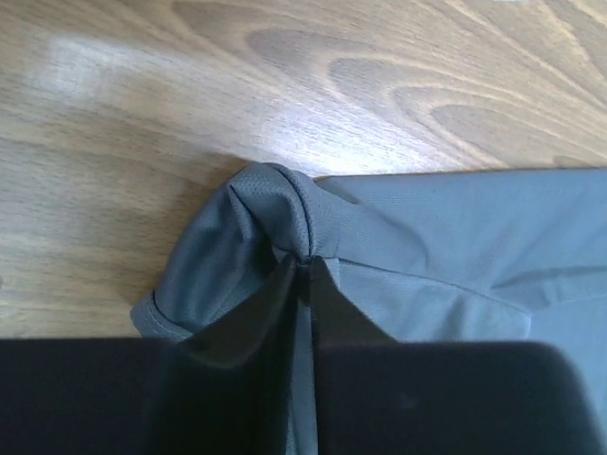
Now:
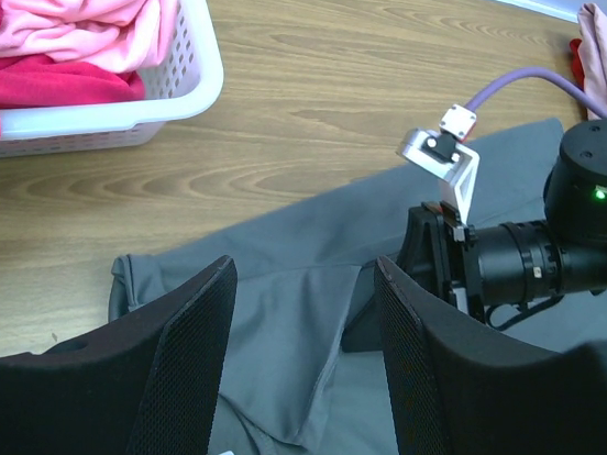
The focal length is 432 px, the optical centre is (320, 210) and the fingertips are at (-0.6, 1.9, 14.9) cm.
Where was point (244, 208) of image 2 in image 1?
[396, 147]
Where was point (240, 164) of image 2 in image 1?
[424, 61]
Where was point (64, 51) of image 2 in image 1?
out of view
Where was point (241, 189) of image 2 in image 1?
[405, 110]
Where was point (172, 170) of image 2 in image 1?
[310, 23]
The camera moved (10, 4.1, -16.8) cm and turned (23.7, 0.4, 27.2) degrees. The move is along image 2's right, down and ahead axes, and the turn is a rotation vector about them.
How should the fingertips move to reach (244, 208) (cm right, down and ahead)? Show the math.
Match in image 1: (396, 147)
Lens distortion: small
Without the rotation = (396, 147) rotated by (-23.7, -0.4, -27.2) degrees = (399, 294)
Parallax in x = 399 - 244 = 155 px
Pixels from centre = 399 - 320 = 79 px
Depth = (focal length * move right - pixels from centre * move ahead) / parallax = (432 * 10 - 79 * (-16.8)) / 155 = (4320 - (-1327.2)) / 155 = 5647.2 / 155 = 36.4 cm
Right of the camera = (x - centre x) * depth / focal length = (244 - 320) * 36.4 / 432 = -6.4 cm
Down from the camera = (y - centre y) * depth / focal length = (208 - 210) * 36.4 / 432 = -0.2 cm
Offset = (right, down, depth) - fingertips = (-6.4, -0.2, 36.4) - (-0.6, 1.9, 14.9) = (-5.8, -2.1, 21.5) cm
Between the fingers? no
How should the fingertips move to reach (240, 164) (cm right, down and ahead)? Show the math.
Match in image 1: (424, 61)
Lens distortion: small
Without the rotation = (424, 61) rotated by (-23.7, -0.4, -27.2) degrees = (380, 211)
Parallax in x = 380 - 240 = 140 px
Pixels from centre = 380 - 320 = 60 px
Depth = (focal length * move right - pixels from centre * move ahead) / parallax = (432 * 10 - 60 * (-16.8)) / 140 = (4320 - (-1008)) / 140 = 5328 / 140 = 38.1 cm
Right of the camera = (x - centre x) * depth / focal length = (240 - 320) * 38.1 / 432 = -7.1 cm
Down from the camera = (y - centre y) * depth / focal length = (164 - 210) * 38.1 / 432 = -4.1 cm
Offset = (right, down, depth) - fingertips = (-7.1, -4.1, 38.1) - (-0.6, 1.9, 14.9) = (-6.5, -6.0, 23.2) cm
Between the fingers? no
